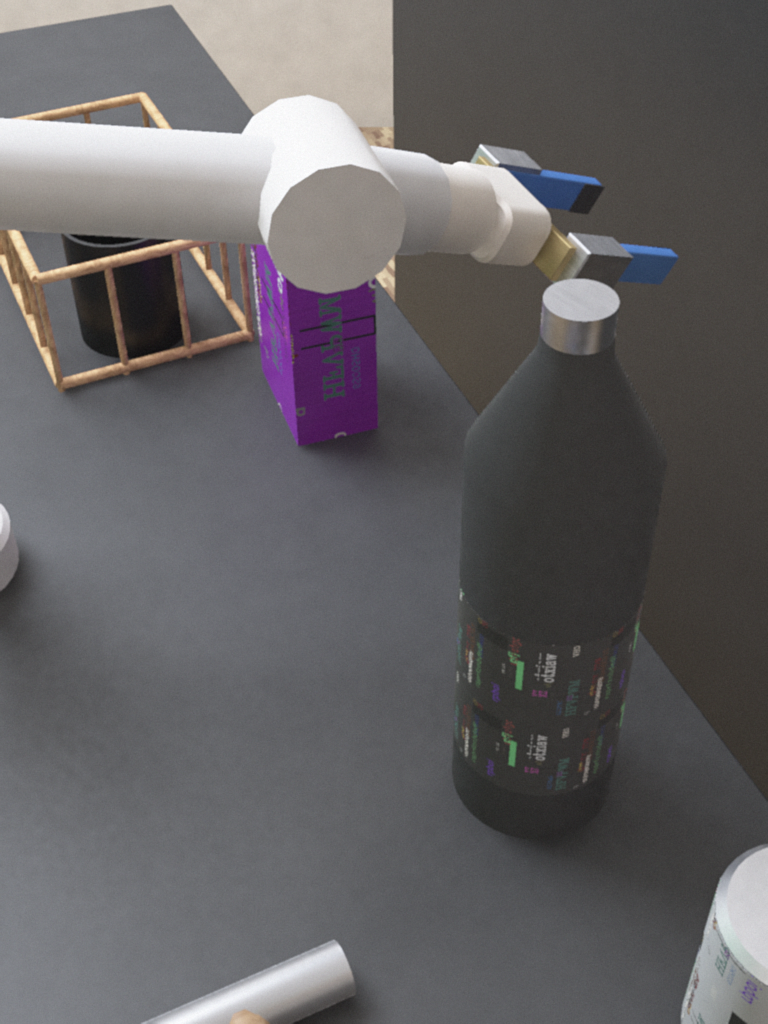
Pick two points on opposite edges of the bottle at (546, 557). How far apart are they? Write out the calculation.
Real size ≈ 8.5 cm
Endpoints: (460, 542), (647, 575)
Size in the image = √((647 − 460)² + (575 − 542)²) = 190 px
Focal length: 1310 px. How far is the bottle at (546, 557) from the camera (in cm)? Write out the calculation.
Depth = focal length × real size ÷ size in the image = 1310 × 8.5 ÷ 190 = 58.6 cm
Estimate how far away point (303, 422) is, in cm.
92.5
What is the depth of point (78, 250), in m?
0.962
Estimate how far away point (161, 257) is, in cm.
97.8
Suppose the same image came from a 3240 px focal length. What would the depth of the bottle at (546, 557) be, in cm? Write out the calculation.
Depth = focal length × real size ÷ size in the image = 3240 × 8.5 ÷ 190 = 144.9 cm
